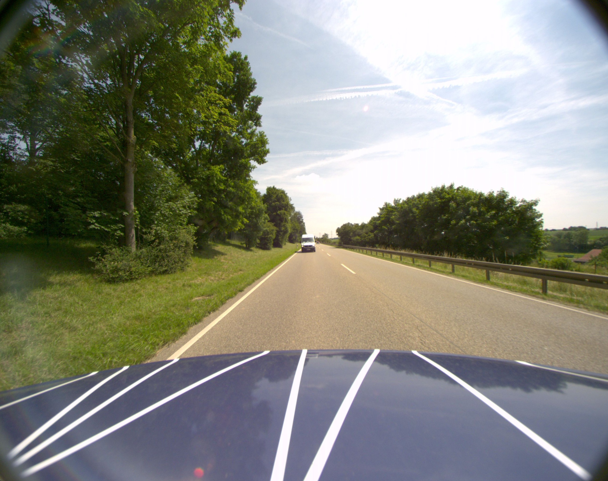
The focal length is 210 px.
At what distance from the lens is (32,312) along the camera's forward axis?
5350mm

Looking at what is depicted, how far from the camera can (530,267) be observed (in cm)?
3536

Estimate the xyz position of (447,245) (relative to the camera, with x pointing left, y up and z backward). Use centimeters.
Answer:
(-1871, -35, -2808)

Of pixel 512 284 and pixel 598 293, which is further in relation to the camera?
pixel 512 284

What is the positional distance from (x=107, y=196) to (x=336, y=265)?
20.9 meters

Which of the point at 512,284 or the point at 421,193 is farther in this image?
the point at 421,193

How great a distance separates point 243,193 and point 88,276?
504 inches

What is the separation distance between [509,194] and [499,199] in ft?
3.84

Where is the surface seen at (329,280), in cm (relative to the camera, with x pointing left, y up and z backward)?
(-101, -155, -882)

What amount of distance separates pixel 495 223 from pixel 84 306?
88.1 ft

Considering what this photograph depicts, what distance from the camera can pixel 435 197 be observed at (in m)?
26.9

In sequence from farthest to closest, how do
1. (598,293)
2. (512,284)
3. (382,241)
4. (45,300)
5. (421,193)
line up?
1. (382,241)
2. (421,193)
3. (512,284)
4. (45,300)
5. (598,293)

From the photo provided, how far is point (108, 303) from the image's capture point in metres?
6.43

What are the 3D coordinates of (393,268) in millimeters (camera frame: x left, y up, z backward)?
(-5440, -1541, -13091)

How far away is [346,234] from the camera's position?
46677mm

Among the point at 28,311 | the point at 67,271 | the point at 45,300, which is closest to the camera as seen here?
the point at 28,311

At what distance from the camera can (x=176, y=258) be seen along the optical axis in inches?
428

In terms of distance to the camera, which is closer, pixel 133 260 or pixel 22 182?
pixel 133 260

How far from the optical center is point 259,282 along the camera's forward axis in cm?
899

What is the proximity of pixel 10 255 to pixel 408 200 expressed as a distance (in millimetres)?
41827

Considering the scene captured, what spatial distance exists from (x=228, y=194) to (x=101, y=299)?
40.9 ft

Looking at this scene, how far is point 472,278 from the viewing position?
32.9ft

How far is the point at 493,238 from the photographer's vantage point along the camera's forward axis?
63.8 ft
